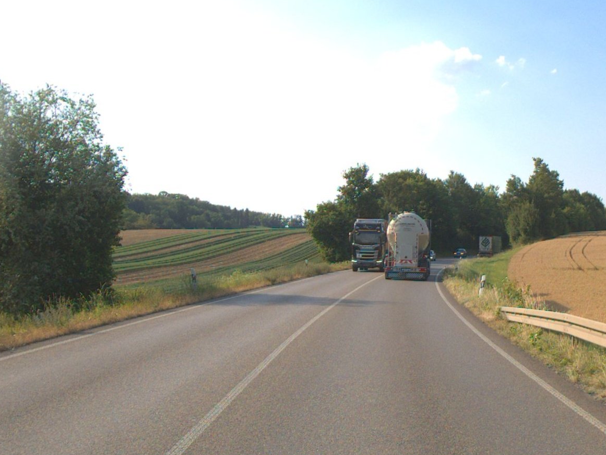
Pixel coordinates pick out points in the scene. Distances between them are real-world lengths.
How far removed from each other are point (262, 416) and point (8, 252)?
2536cm

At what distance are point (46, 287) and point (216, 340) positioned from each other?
1662cm

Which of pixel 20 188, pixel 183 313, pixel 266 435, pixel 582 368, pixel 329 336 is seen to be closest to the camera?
pixel 266 435

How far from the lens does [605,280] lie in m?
62.5

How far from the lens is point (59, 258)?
30.6 metres

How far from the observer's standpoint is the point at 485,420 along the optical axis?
308 inches

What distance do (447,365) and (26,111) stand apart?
2370 centimetres

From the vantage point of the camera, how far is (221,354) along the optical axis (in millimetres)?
12910

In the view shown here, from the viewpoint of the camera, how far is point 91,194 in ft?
99.7

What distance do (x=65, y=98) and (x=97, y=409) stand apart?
1045 inches

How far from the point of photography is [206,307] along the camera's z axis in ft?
77.4

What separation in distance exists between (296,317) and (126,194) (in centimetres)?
1417

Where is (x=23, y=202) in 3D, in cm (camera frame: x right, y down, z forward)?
(-917, -78, 2898)

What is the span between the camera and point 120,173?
103 ft

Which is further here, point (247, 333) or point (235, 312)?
point (235, 312)

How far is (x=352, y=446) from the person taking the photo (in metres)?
6.69

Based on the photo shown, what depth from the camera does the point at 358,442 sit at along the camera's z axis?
22.8 ft

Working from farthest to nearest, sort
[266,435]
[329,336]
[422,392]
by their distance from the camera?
[329,336] → [422,392] → [266,435]

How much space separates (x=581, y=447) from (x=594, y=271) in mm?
67748

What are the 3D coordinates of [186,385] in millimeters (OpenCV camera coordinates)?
(-1349, 1748, 9944)

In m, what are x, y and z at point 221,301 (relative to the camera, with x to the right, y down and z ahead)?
(-2.52, 2.22, 26.71)

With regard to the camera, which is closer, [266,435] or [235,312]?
[266,435]

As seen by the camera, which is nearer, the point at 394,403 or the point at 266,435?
the point at 266,435
